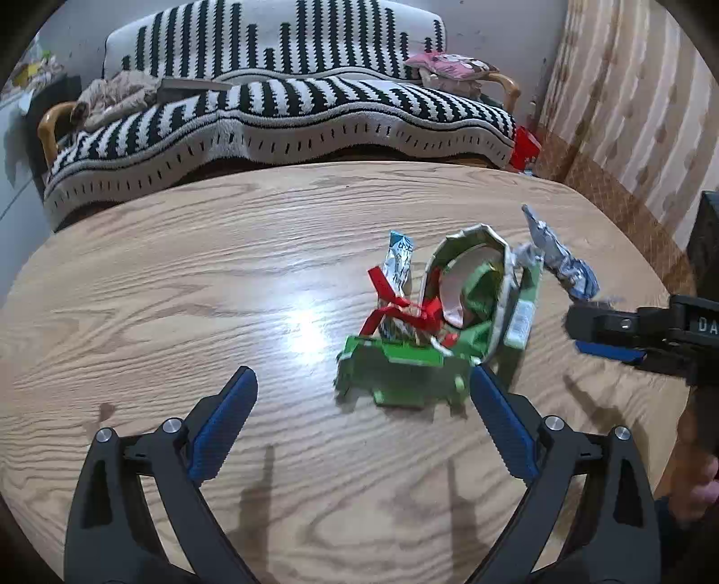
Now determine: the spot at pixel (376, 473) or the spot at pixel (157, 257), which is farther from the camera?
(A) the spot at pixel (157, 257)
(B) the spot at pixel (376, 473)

A

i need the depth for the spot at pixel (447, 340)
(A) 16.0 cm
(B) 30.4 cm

A

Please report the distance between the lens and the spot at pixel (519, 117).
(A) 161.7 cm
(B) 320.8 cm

A

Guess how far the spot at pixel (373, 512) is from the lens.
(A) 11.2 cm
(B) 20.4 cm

A

